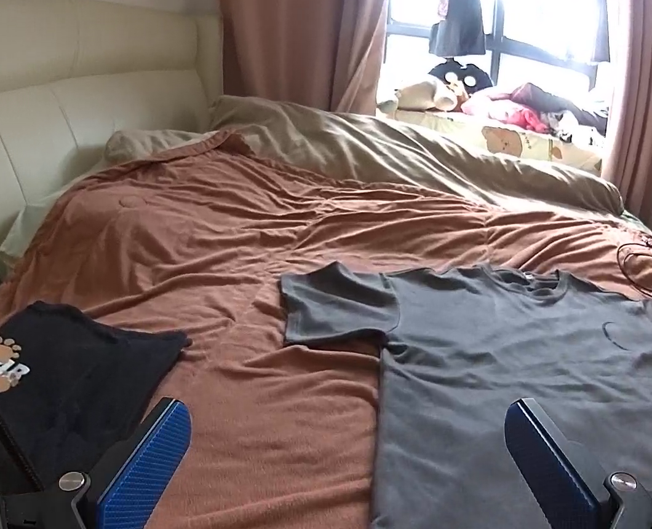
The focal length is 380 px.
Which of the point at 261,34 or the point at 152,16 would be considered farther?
the point at 261,34

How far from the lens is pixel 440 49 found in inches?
66.48

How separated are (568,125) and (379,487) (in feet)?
6.26

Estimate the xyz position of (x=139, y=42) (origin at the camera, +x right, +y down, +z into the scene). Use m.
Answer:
(-0.633, -0.760, 1.017)

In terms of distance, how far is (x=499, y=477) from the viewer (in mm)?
284

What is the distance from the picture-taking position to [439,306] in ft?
1.84

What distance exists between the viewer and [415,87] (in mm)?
1534

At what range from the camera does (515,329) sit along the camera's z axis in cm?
50.9

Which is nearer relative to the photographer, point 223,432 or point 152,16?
point 223,432

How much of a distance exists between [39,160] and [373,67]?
48.74 inches

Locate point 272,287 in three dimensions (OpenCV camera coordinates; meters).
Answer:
(-0.086, 0.037, 0.611)

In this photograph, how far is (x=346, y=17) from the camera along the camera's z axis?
128.3 centimetres

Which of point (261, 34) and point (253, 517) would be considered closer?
point (253, 517)

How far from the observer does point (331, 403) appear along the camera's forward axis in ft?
1.26

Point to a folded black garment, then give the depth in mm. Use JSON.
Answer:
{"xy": [34, 391], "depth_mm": 309}

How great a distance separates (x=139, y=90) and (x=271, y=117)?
465 mm

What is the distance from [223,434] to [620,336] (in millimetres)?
610

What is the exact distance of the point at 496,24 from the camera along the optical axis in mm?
1879
